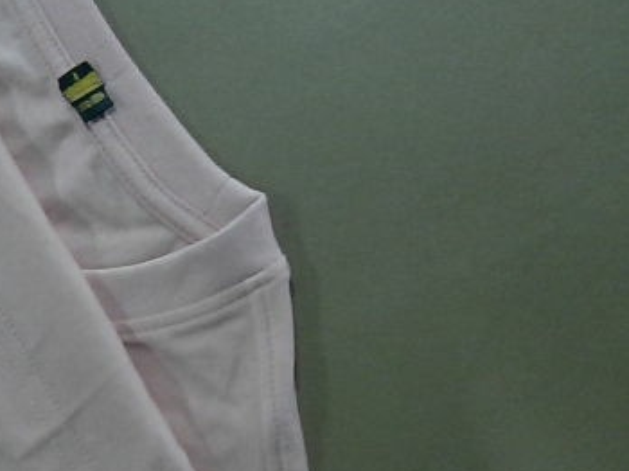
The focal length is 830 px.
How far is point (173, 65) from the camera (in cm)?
25.3
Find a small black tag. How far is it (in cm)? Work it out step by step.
Position in the image: (79, 83)
Edges: (70, 70), (101, 116)
Size in pixels = √((101 - 70)² + (116 - 70)²) = 55 px
Actual size ≈ 1.7 cm
Distance = focal length × actual size / size in pixels = 830 × 1.7 / 55 = 25.7 cm
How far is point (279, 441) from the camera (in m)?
0.239
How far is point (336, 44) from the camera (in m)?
0.245
